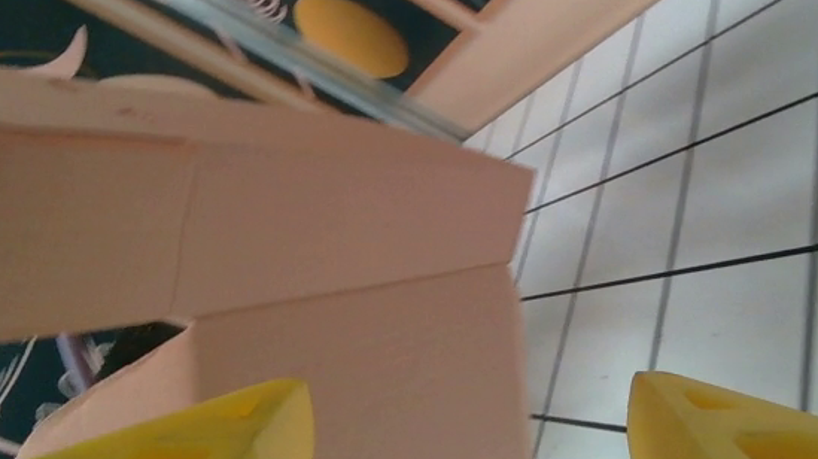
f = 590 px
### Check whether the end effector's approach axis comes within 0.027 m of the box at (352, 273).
No

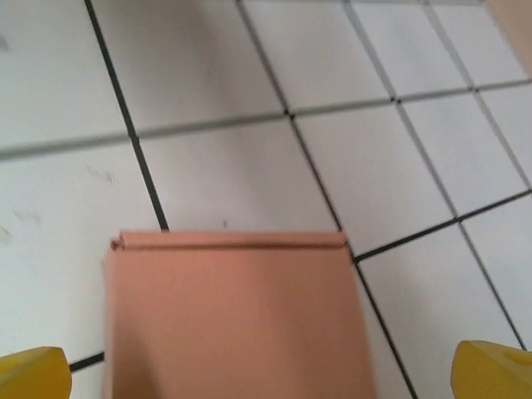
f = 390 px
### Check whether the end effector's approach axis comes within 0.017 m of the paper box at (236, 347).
No

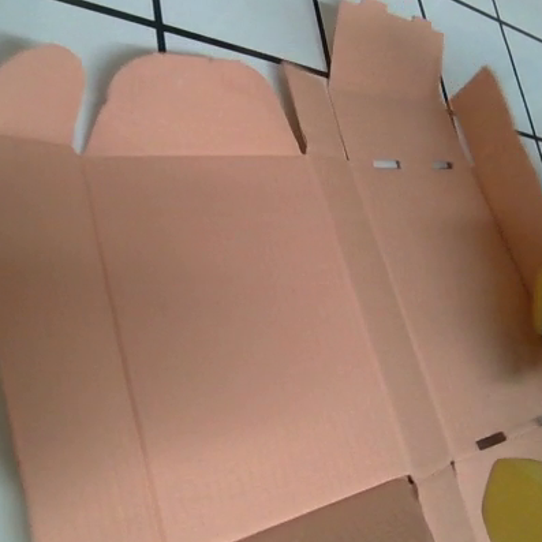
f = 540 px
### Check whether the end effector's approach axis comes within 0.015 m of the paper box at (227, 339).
No

